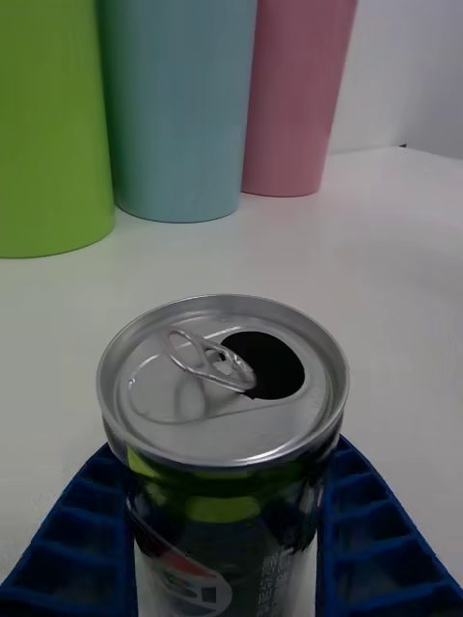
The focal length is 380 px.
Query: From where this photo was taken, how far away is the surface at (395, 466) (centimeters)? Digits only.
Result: 17.6
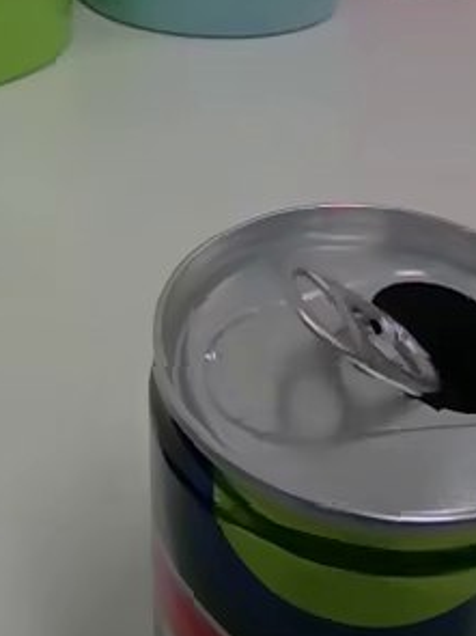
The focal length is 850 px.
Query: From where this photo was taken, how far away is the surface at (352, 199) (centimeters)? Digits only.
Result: 30.7
